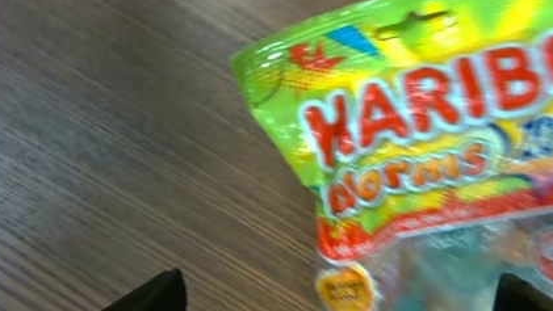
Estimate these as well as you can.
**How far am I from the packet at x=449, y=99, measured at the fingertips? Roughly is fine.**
The packet at x=449, y=99 is 8cm away.

